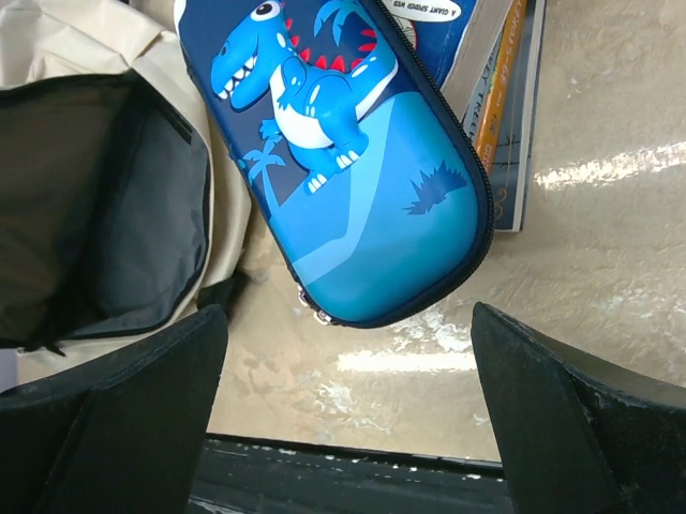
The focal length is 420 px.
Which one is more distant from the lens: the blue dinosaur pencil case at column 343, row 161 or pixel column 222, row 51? pixel column 222, row 51
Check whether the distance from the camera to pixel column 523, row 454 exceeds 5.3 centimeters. yep
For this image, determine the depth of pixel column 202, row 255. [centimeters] 35.5 centimeters
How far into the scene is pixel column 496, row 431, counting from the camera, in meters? 0.123 meters
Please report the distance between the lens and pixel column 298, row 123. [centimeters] 17.7 centimeters
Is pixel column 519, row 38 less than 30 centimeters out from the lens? yep
